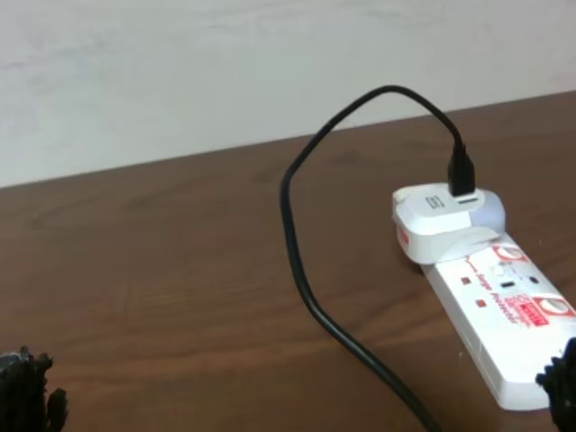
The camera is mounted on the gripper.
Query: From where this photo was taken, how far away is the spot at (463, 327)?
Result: 31.4 centimeters
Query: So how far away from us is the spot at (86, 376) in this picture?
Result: 34.1 centimeters
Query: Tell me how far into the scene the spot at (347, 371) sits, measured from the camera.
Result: 31.4 centimeters
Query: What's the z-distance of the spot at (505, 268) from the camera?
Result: 33.7 centimeters
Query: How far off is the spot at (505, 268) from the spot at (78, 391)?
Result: 29.0 centimeters
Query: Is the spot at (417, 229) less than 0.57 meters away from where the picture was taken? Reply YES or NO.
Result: YES
